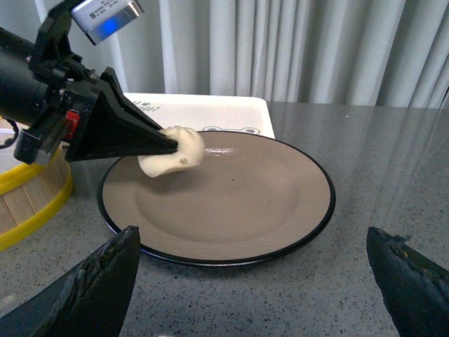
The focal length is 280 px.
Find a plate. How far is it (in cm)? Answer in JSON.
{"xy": [257, 199], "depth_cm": 29.1}
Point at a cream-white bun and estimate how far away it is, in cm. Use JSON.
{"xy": [191, 152], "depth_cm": 25.5}
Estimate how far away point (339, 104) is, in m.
0.693
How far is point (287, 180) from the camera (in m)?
0.301
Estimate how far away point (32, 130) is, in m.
0.177
